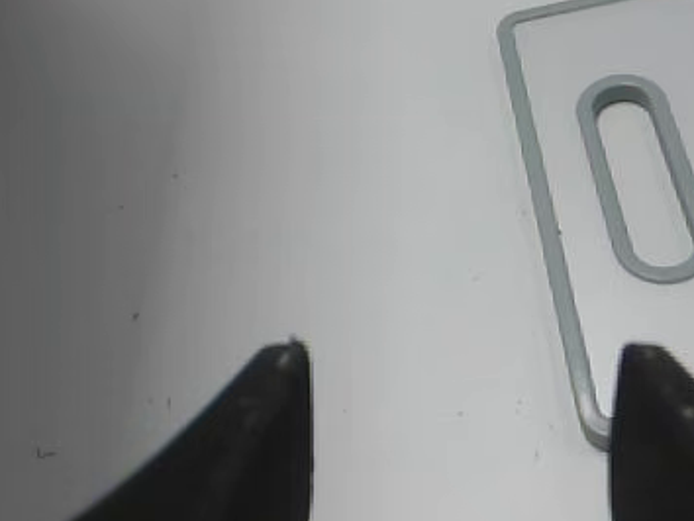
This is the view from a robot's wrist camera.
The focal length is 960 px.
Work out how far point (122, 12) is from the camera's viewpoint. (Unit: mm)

536mm

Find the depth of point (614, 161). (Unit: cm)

40.0cm

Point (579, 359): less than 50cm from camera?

Yes

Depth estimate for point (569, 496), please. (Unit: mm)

333mm

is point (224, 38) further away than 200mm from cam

Yes

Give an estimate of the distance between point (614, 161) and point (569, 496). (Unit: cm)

14.4cm

